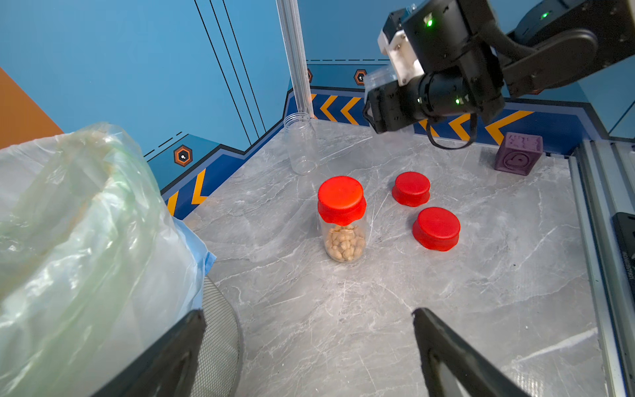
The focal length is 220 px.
> From the tips of the fingers, how far forward along the approach axis is the moldy peanuts in cm?
Roughly 22 cm.
> Determine whether the moldy peanuts is positioned to the right of the gripper in the frame.
Yep.
